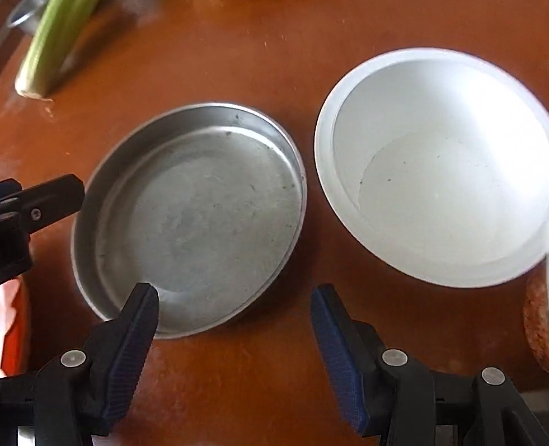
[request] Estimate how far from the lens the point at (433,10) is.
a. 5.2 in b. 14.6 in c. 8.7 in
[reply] c
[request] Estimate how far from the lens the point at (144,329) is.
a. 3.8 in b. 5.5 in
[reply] a
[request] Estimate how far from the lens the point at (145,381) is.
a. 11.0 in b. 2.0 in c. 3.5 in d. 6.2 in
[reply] d
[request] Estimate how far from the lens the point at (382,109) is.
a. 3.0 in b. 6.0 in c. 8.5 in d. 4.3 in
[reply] b
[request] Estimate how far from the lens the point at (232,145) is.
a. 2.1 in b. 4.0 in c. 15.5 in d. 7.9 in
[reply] d
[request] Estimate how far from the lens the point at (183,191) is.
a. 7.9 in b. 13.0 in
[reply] a
